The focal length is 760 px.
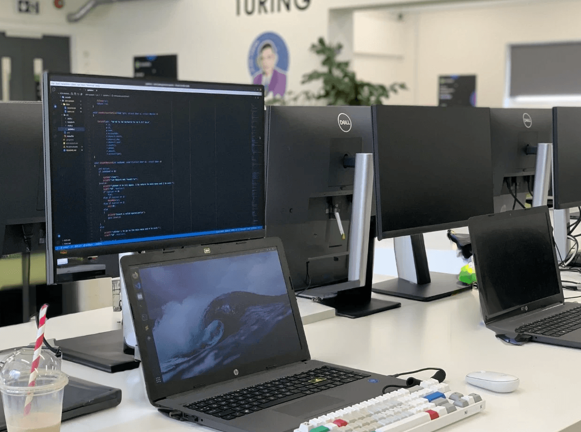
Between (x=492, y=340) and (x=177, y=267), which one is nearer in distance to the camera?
(x=177, y=267)

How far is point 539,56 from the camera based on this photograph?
906 cm

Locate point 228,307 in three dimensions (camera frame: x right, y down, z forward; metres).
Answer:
(-0.11, 0.16, 1.31)

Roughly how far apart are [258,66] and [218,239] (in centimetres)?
651

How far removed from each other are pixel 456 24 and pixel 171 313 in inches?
360

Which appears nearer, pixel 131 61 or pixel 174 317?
pixel 174 317

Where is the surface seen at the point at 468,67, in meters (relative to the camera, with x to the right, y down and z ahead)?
(2.25, -1.89, 9.63)

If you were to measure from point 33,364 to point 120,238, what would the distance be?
16.7 inches

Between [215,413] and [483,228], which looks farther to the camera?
[483,228]

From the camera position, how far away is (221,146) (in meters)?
1.51

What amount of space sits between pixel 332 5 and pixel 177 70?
2.18m

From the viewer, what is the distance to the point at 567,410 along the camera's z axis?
45.9 inches

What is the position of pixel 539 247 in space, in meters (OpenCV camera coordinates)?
(0.59, 0.08, 1.81)

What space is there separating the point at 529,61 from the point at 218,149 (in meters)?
8.37

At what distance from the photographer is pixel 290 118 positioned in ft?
6.00

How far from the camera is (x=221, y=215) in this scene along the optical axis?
1.53m

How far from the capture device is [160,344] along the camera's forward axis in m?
1.20

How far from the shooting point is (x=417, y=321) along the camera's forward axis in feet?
5.75

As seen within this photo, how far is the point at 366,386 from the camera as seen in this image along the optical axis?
1.24m

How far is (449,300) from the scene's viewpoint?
78.1 inches

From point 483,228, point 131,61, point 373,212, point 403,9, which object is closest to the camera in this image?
point 483,228

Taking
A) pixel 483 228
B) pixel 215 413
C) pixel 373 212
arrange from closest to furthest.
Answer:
pixel 215 413 → pixel 483 228 → pixel 373 212

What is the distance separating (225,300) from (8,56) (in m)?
7.89
